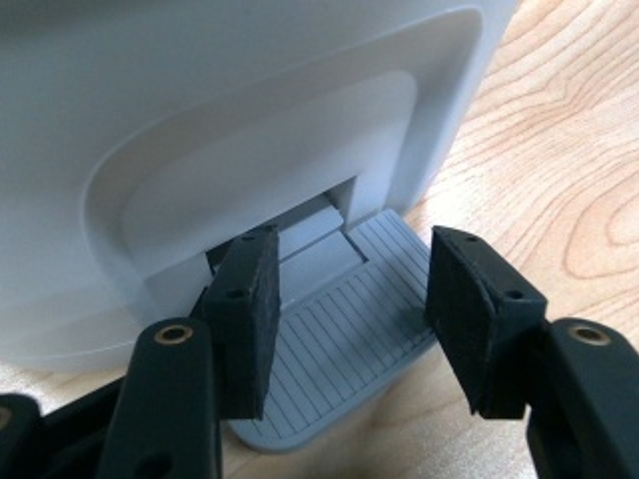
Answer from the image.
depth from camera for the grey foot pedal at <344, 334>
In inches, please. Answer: 3.7 inches
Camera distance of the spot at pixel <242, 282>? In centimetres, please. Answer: 7.3 centimetres
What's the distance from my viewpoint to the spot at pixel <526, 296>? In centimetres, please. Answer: 6.9 centimetres
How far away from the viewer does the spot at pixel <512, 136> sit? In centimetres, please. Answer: 16.5 centimetres
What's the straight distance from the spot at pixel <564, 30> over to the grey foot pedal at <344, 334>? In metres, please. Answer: 0.202 metres
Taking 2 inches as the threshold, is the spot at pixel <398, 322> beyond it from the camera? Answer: yes
